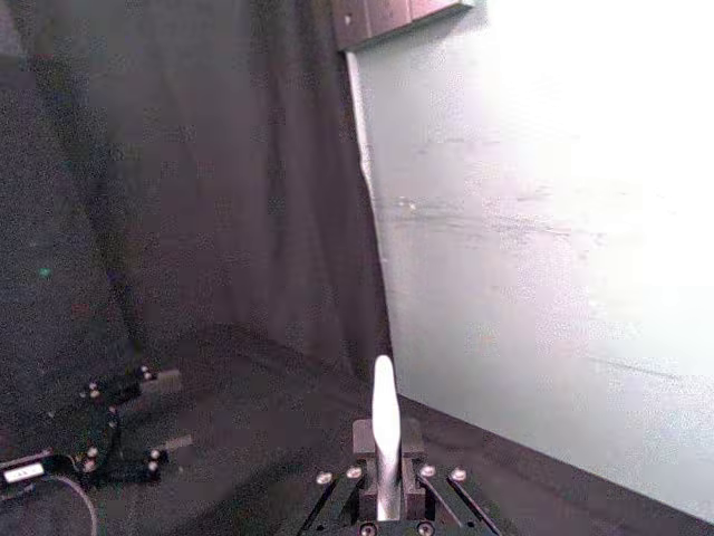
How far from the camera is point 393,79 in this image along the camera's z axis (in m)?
0.781

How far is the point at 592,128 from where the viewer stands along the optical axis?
575mm

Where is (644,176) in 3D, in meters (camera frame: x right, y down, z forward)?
(0.363, -0.115, 0.549)

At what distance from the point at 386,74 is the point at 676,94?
0.450 metres

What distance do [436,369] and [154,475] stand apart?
0.661 meters

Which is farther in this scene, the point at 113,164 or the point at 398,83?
the point at 398,83

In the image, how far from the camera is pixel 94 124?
0.682 metres

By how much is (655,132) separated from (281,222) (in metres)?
0.614

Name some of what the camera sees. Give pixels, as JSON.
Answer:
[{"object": "handle", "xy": [383, 430]}]

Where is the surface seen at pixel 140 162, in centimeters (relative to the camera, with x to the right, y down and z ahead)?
(-36.3, -17.8, 73.1)

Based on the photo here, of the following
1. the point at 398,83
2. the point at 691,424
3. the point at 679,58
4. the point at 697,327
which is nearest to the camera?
the point at 679,58

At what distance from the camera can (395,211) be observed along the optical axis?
33.98 inches

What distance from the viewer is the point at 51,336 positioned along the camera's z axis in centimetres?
70.1

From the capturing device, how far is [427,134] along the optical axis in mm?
761

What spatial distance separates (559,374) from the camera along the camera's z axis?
0.707m

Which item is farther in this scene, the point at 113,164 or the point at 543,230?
the point at 113,164

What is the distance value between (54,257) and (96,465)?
50.1 centimetres

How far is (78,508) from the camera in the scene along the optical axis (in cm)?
41.8
